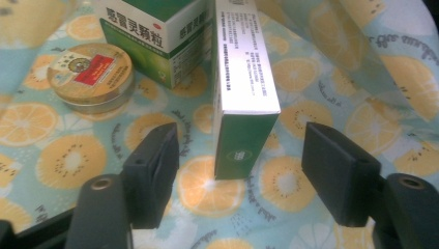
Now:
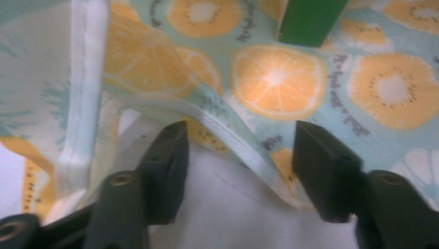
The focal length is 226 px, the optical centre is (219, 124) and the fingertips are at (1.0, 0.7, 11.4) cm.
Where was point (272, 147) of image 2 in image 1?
[210, 239]
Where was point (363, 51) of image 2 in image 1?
[266, 155]
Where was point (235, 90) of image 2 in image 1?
[181, 199]
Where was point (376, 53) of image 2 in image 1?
[273, 156]
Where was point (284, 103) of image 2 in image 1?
[216, 204]
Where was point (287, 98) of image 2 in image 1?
[218, 199]
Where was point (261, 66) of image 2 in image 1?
[198, 178]
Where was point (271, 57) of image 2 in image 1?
[205, 171]
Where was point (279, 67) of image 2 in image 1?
[210, 178]
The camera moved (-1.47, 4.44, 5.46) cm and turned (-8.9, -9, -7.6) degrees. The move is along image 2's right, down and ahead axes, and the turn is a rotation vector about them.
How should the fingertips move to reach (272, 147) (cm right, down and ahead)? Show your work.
In image 1: (210, 239)
Lens distortion: small
Without the rotation = (210, 239) rotated by (8.9, 9, 7.6) degrees = (233, 198)
Disparity in y = 198 - 147 = 51 px
Pixels from centre = 198 - 124 = 74 px
Depth = (focal length * move down - pixels from centre * move ahead) / disparity = (226 * 4.44 - 74 * 5.46) / 51 = (1003.44 - 404.04) / 51 = 599.4 / 51 = 11.8 cm
Right of the camera = (x - centre x) * depth / focal length = (272 - 219) * 11.8 / 226 = 2.8 cm
Down from the camera = (y - centre y) * depth / focal length = (147 - 124) * 11.8 / 226 = 1.2 cm
From the fingertips = (right, down, depth) - fingertips = (2.8, 1.2, 11.8) - (1.0, 0.7, 11.4) = (1.8, 0.5, 0.4) cm
If I closed now, would that point be between the fingertips? yes
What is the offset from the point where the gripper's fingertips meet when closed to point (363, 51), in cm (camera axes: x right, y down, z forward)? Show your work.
In image 1: (266, 155)
Lens distortion: small
Without the rotation = (266, 155) rotated by (8.9, 9, 7.6) degrees = (301, 129)
Disparity in y = 129 - 51 = 78 px
Pixels from centre = 129 - 124 = 5 px
Depth = (focal length * move down - pixels from centre * move ahead) / disparity = (226 * 4.44 - 5 * 5.46) / 78 = (1003.44 - 27.3) / 78 = 976.14 / 78 = 12.5 cm
Right of the camera = (x - centre x) * depth / focal length = (363 - 219) * 12.5 / 226 = 8.0 cm
Down from the camera = (y - centre y) * depth / focal length = (51 - 124) * 12.5 / 226 = -4.0 cm
From the fingertips = (right, down, depth) - fingertips = (8.0, -4.0, 12.5) - (1.0, 0.7, 11.4) = (7.0, -4.7, 1.1) cm
If I closed now, would that point be between the fingertips? no
